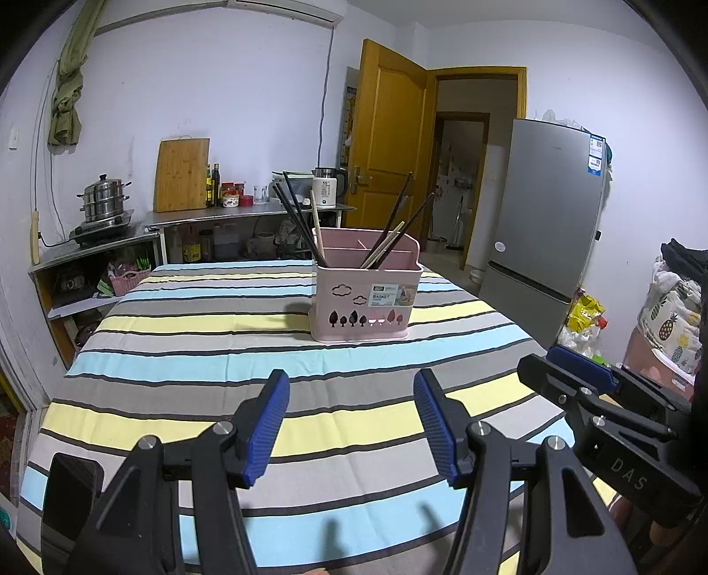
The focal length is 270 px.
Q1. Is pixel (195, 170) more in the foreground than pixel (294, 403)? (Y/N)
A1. N.

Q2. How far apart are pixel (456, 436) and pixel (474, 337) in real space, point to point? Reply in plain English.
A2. Best guess: 37.4 cm.

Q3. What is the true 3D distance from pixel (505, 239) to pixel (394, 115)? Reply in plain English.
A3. Approximately 118.6 cm.

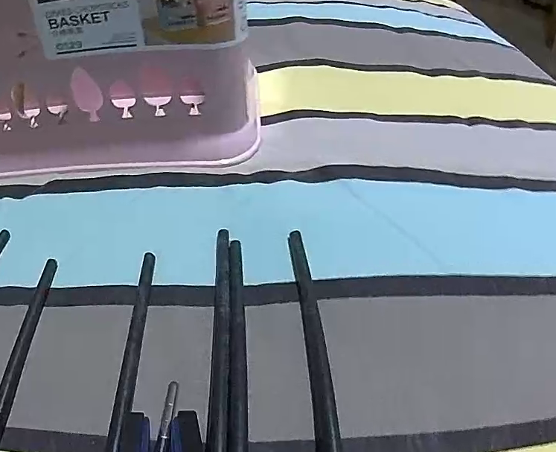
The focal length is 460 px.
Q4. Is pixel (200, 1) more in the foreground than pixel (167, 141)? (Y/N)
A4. Y.

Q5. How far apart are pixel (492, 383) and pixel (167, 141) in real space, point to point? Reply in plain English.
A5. Best guess: 15.1 cm.

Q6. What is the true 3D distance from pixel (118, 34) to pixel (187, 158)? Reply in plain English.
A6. Approximately 5.9 cm.

